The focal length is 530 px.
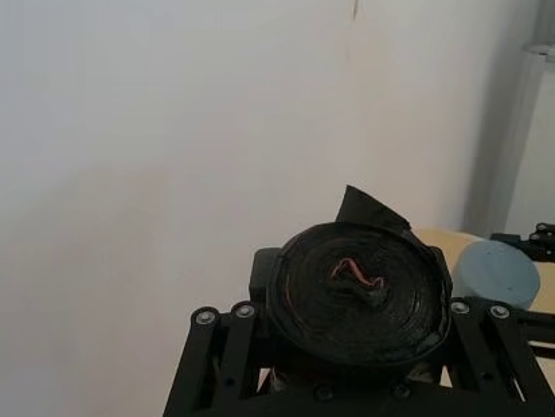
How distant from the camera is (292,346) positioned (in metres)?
0.135

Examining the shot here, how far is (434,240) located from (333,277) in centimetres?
43.2

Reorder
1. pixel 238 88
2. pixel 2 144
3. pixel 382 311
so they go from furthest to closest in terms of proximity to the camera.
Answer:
pixel 238 88, pixel 2 144, pixel 382 311

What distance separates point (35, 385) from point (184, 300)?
0.297ft

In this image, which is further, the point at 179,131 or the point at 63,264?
the point at 179,131

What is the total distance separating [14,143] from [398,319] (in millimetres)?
141

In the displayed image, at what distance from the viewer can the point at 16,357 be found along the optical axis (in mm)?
211

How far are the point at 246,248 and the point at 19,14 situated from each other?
0.194 m

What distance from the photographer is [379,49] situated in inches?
16.87

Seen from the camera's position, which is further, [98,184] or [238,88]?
[238,88]

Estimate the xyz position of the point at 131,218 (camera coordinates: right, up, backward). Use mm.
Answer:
(-65, -5, -245)

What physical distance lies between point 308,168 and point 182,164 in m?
0.141

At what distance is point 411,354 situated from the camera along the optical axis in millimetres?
130

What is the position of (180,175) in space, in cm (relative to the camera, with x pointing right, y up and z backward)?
(-4.7, 1.6, -26.8)

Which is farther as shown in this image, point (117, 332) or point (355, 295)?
point (117, 332)

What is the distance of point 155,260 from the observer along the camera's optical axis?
26.7cm

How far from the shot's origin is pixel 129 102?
0.229 meters

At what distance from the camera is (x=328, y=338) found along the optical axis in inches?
5.33

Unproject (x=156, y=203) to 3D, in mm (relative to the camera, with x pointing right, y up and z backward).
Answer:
(-57, 2, -258)

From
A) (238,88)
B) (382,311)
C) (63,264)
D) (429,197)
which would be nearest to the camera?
(382,311)

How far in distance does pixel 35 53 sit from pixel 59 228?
0.213 ft

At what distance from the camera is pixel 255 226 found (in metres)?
0.344

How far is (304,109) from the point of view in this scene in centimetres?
36.1
